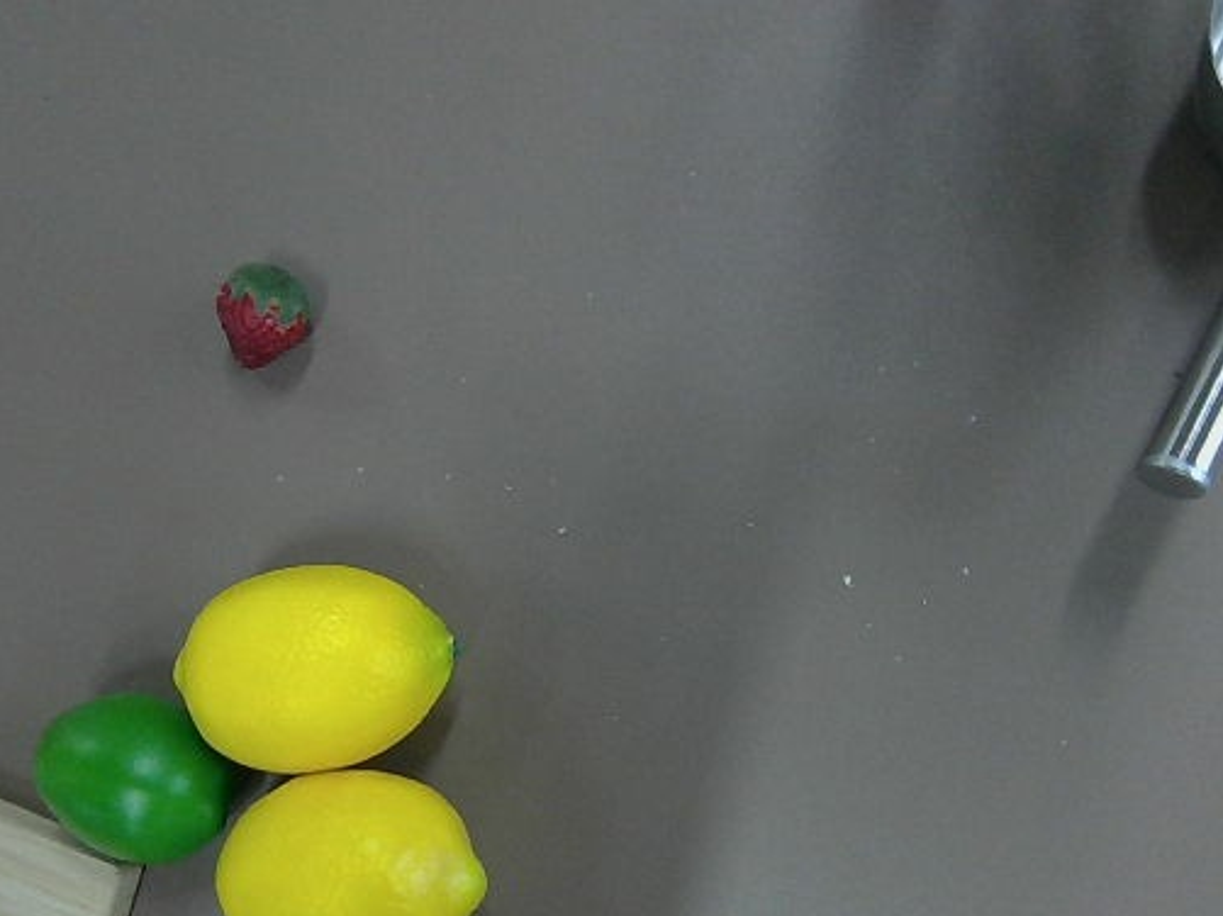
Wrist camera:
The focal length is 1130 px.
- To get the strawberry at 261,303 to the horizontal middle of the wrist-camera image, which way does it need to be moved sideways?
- right
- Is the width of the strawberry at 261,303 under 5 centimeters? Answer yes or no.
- yes
